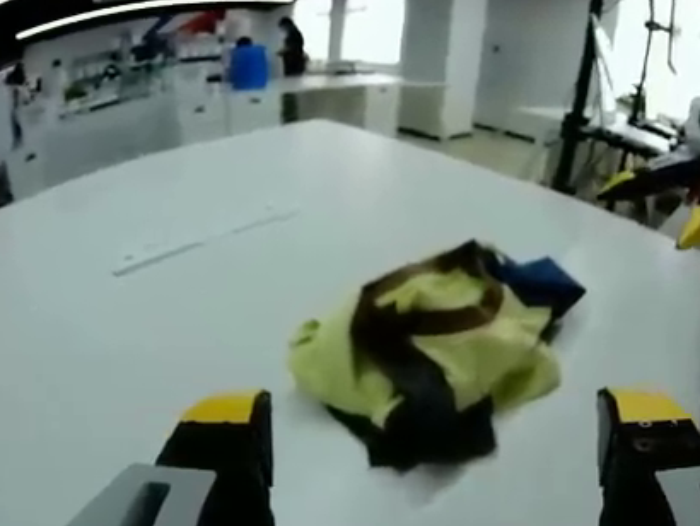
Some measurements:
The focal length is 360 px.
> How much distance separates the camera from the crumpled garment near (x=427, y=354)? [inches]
9.3 inches, roughly.
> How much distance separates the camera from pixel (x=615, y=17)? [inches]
103.8 inches, roughly.
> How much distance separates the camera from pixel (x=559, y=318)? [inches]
12.2 inches, roughly.
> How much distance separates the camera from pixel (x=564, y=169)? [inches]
30.0 inches, roughly.
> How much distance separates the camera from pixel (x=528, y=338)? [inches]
9.8 inches, roughly.
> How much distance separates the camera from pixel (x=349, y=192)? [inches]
23.8 inches, roughly.
